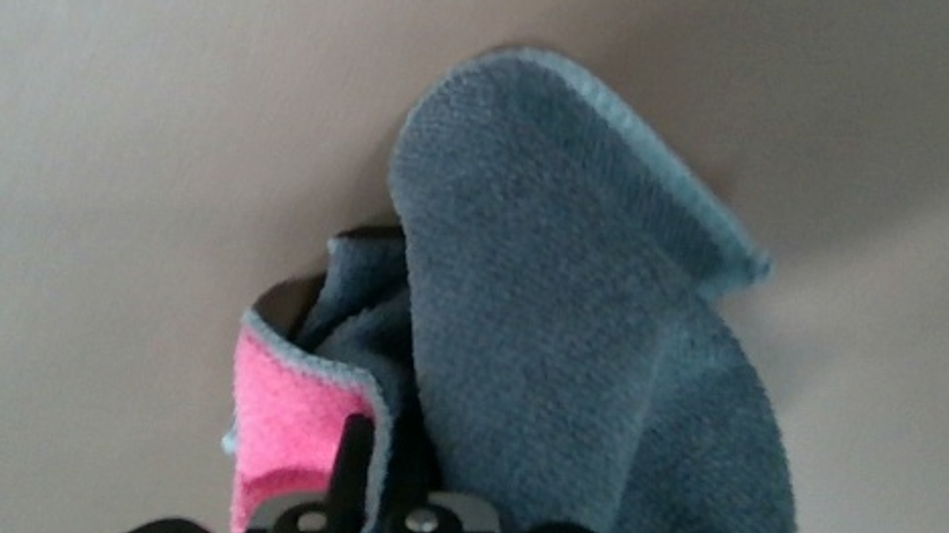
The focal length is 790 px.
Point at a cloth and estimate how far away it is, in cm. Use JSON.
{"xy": [566, 357], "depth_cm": 14.1}
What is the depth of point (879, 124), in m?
0.172
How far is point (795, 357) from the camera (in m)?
0.200
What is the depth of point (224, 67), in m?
0.164
